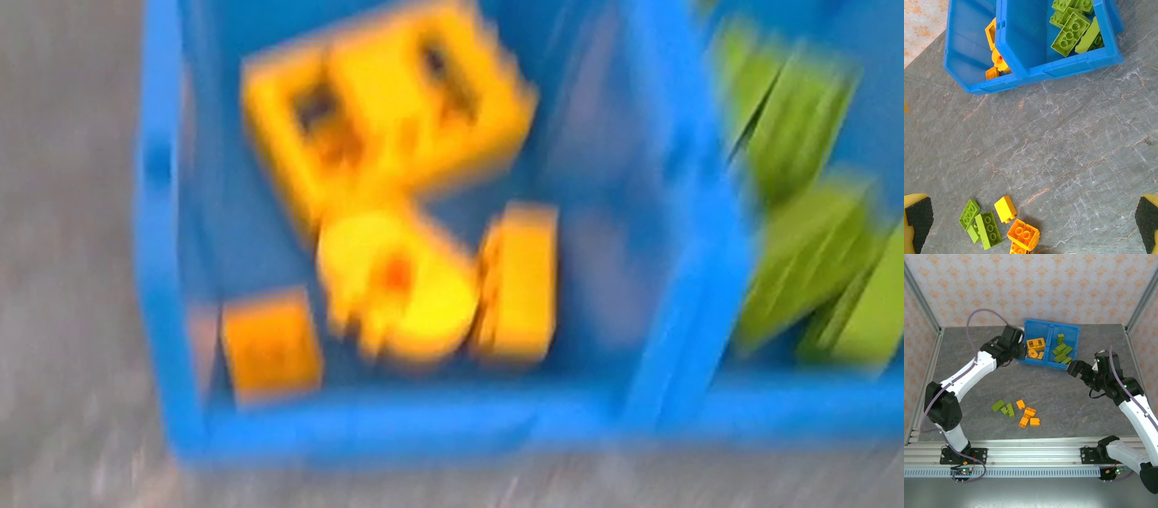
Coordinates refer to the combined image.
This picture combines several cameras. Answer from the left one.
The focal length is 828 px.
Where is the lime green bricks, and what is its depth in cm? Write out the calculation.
Pixel: (812, 246)
Endpoints: (766, 220), (824, 303)
Size in the image = √((824 − 766)² + (303 − 220)²) = 101 px
Actual size ≈ 3.7 cm
Distance from the camera = focal length × actual size ÷ size in the image = 828 × 3.7 ÷ 101 = 30.3 cm
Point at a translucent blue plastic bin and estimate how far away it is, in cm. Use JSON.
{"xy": [383, 424], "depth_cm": 25.4}
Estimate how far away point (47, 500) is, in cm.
29.4
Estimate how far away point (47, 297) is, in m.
0.318
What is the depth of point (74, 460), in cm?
29.9
